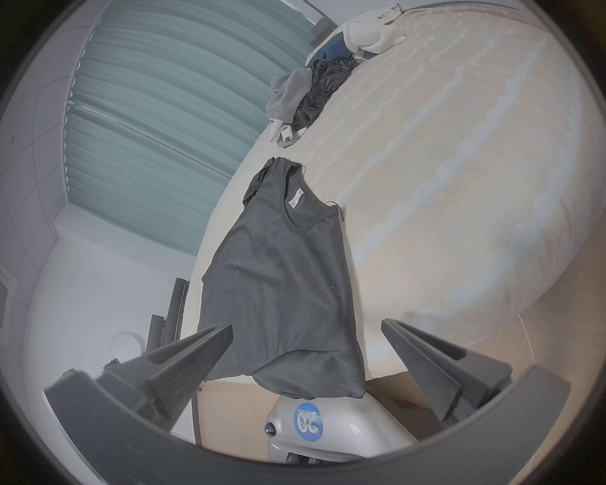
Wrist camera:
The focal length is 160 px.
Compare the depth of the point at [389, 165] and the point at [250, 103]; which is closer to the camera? The point at [389, 165]
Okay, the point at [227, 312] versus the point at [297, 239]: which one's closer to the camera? The point at [297, 239]
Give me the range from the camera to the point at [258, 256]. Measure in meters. 0.296 metres
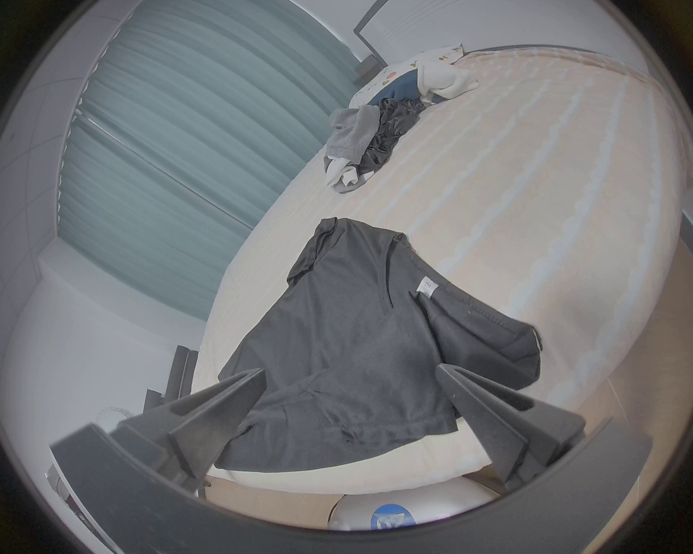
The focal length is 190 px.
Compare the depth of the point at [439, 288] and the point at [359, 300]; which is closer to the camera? The point at [439, 288]
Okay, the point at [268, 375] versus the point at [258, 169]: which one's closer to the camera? The point at [268, 375]
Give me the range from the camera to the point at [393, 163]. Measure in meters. 0.352 metres
